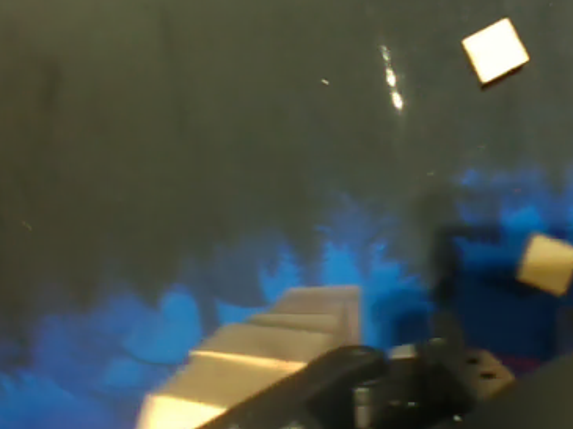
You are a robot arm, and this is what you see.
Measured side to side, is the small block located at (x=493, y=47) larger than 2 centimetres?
Yes.
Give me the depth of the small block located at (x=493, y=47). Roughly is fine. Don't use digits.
Forty-four centimetres.
